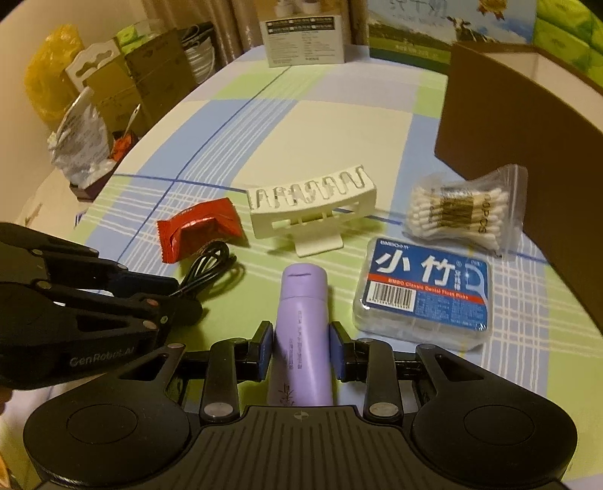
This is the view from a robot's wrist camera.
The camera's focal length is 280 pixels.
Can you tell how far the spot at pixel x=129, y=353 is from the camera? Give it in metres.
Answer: About 0.099 m.
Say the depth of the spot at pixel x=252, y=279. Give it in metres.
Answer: About 0.201 m.
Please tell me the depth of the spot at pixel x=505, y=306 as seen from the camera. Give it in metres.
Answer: About 0.162 m.
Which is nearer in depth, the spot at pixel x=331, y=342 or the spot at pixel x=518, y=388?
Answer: The spot at pixel x=518, y=388.
